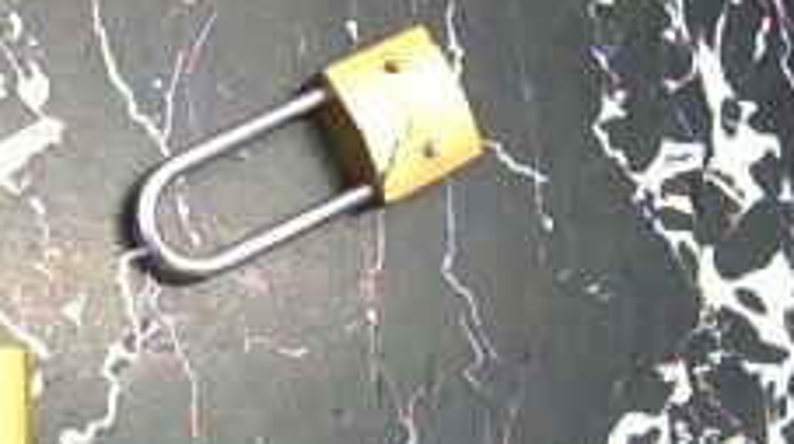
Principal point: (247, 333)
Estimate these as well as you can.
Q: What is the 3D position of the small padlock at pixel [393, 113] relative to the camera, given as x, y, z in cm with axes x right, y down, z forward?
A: (2.9, -4.3, 27.0)
